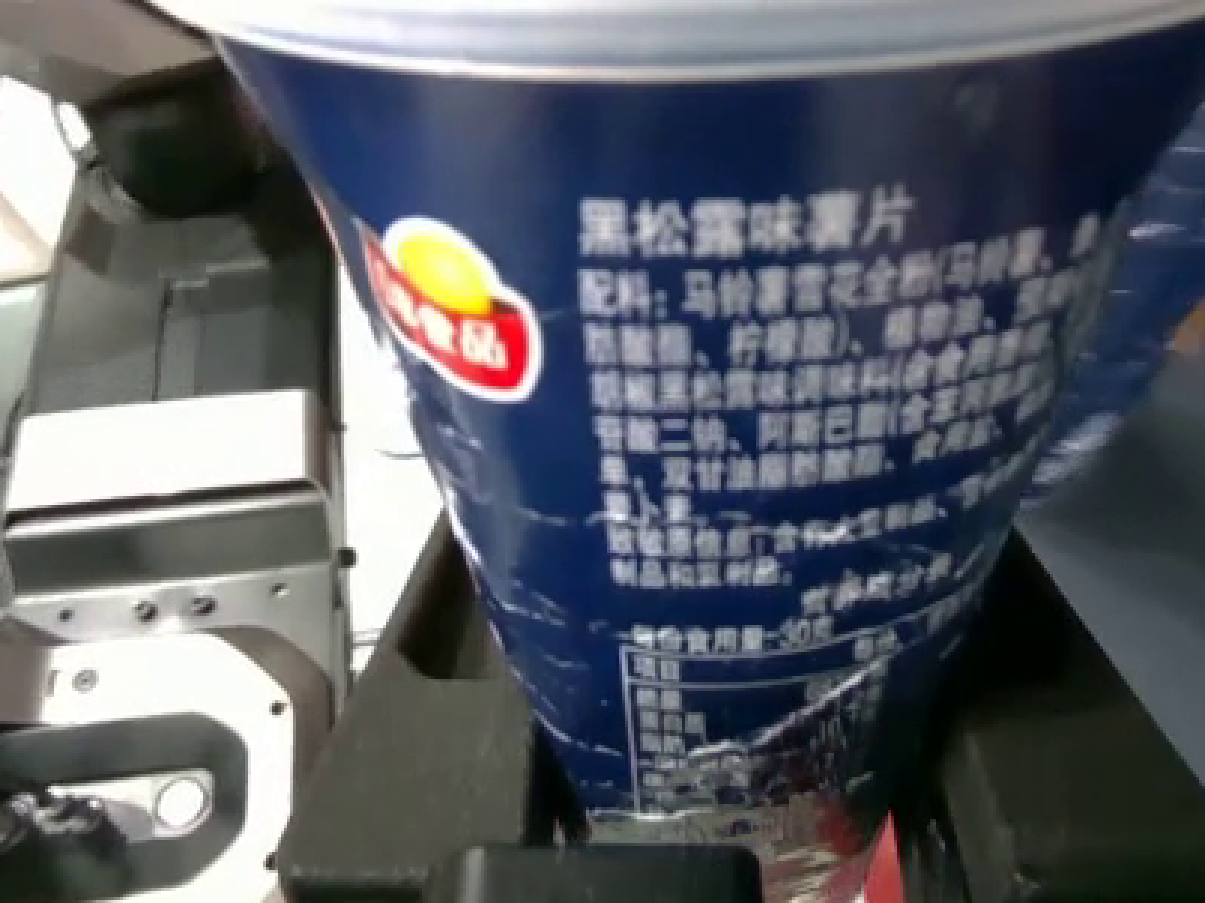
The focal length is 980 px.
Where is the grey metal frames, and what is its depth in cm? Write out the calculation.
Location: (159, 482)
Endpoints: (13, 435), (339, 435)
Size in the image = 339 − 13 = 326 px
Actual size ≈ 14.5 cm
Depth = focal length × actual size / size in the image = 980 × 14.5 / 326 = 43.6 cm
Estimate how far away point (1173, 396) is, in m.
0.300
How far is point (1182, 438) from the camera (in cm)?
29.3
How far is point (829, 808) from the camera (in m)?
0.085
